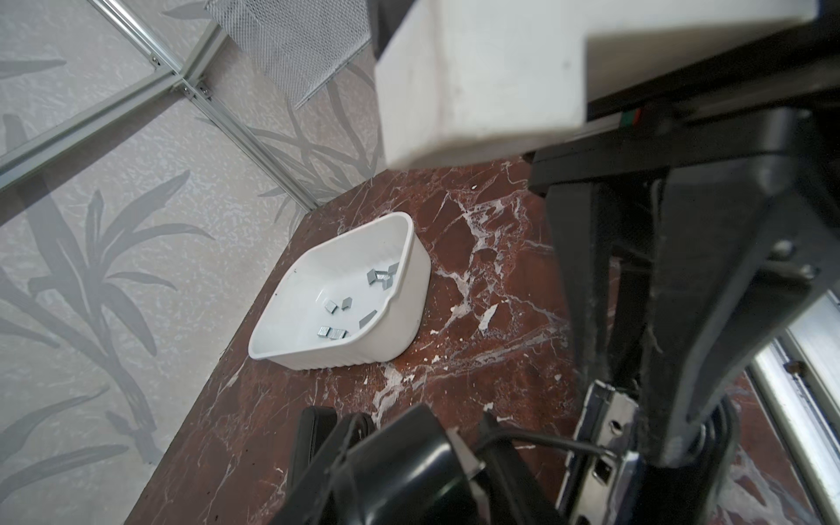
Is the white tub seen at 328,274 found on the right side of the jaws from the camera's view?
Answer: Nope
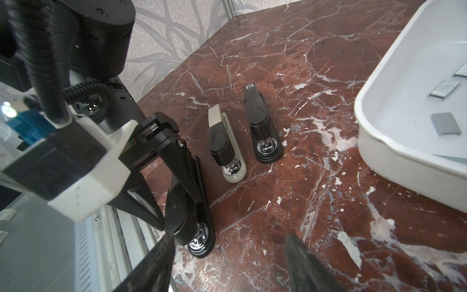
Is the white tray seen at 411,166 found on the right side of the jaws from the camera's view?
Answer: Yep
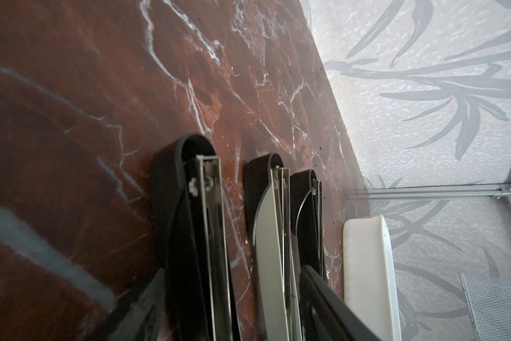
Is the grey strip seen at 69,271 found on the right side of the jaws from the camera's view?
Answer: Nope
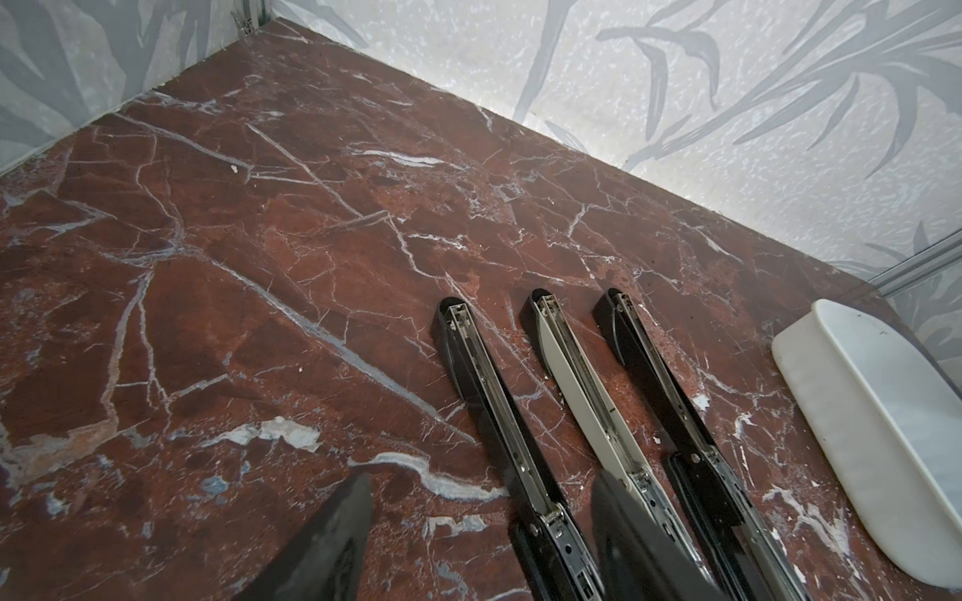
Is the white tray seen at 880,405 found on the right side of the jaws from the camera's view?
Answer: Yep
